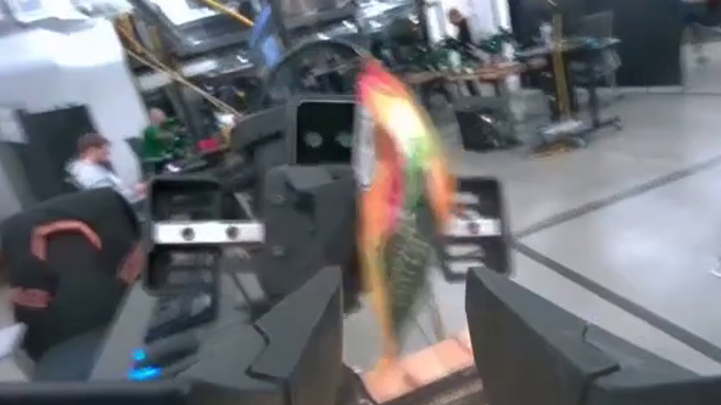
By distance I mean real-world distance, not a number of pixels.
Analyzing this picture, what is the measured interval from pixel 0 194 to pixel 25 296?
132.42 inches

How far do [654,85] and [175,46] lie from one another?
5.162m

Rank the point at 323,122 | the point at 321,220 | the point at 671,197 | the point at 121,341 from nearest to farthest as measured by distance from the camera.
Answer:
the point at 321,220
the point at 323,122
the point at 121,341
the point at 671,197

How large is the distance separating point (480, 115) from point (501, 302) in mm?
5335

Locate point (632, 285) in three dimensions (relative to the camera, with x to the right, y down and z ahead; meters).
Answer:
(1.355, 0.412, 2.283)

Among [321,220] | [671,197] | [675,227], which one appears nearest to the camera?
[321,220]

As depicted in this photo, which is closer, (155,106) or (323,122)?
(323,122)

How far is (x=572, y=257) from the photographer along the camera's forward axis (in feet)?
8.781

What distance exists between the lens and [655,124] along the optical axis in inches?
180.36

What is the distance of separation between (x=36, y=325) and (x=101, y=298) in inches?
9.90

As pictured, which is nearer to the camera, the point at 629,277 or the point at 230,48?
the point at 629,277

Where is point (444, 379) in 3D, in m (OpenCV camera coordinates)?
(0.133, 0.282, 0.732)

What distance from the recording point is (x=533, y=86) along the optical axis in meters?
5.072

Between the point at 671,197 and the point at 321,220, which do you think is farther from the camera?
the point at 671,197

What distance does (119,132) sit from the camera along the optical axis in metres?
4.781

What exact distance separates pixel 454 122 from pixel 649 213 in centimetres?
287.2

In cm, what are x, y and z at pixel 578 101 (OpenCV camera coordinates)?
(235.8, -109.5, 500.6)

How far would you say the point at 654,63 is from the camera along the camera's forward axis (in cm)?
505.7

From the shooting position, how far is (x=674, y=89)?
5.191 meters

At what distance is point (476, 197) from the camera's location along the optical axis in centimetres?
25.3

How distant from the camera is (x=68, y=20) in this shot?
14.928 ft

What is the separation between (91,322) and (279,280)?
209.9 cm

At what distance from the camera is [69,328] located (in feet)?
6.271
